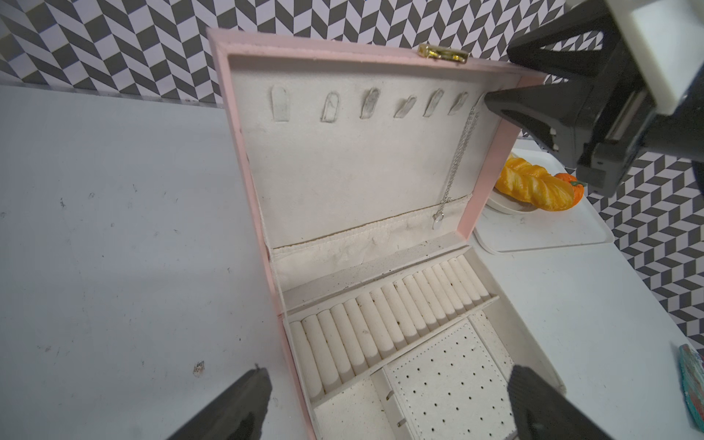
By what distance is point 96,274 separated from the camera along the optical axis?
0.814 feet

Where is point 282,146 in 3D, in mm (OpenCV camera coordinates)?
(-53, -49, 146)

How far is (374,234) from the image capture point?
245 mm

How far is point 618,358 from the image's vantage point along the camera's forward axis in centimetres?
38.7

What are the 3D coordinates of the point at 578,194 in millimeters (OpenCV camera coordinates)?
(424, -79, 506)

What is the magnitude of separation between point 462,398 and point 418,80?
0.262m

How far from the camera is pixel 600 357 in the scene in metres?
0.378

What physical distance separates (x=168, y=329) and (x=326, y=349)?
0.528ft

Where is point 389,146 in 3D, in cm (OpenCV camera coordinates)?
(1.4, -6.3, 18.7)

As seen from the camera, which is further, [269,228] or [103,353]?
[103,353]

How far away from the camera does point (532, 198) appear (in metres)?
0.471

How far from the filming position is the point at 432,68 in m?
0.159

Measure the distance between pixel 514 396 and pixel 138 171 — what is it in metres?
0.445

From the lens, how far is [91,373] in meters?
0.211

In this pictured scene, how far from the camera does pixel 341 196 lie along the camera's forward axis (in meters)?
0.196

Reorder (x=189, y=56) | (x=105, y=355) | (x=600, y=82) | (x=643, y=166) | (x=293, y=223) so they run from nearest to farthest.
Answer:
1. (x=600, y=82)
2. (x=293, y=223)
3. (x=105, y=355)
4. (x=189, y=56)
5. (x=643, y=166)

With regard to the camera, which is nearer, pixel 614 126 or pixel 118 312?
pixel 614 126

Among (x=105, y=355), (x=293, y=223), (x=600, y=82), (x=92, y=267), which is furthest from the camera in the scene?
(x=92, y=267)

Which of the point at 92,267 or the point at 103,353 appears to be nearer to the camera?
the point at 103,353

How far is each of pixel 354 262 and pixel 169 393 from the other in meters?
0.198

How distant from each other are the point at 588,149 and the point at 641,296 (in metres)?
0.544

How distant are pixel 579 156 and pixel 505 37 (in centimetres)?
44.5

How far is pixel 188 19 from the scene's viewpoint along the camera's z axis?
33.3 cm
